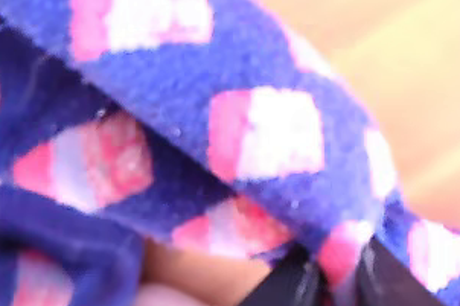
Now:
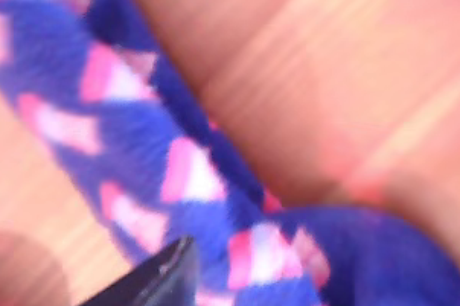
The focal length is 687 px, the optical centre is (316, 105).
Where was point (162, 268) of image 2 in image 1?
on the gripper
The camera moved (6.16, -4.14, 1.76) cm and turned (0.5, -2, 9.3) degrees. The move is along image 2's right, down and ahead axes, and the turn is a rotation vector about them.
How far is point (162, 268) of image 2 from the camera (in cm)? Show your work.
In image 1: it moves with the camera, so can't triangulate
Estimated depth ≈ 11.5 cm
